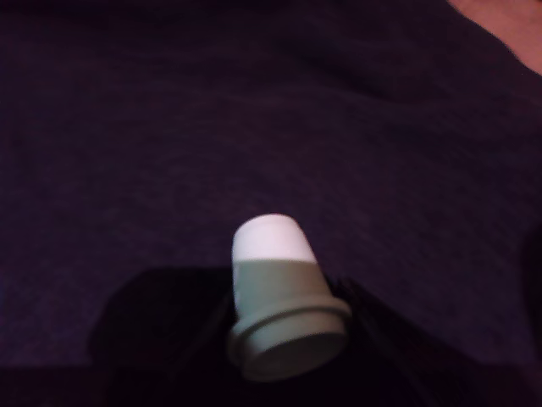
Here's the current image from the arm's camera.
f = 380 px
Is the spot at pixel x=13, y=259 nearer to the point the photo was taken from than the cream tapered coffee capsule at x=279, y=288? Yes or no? No
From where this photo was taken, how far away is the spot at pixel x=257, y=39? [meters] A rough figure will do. Around 0.19 m
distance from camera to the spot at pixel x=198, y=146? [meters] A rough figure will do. Around 0.16 m
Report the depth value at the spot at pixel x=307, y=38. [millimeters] Around 188 mm
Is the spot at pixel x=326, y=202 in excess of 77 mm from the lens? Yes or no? Yes
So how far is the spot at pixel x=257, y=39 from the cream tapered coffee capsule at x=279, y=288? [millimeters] Around 138 mm
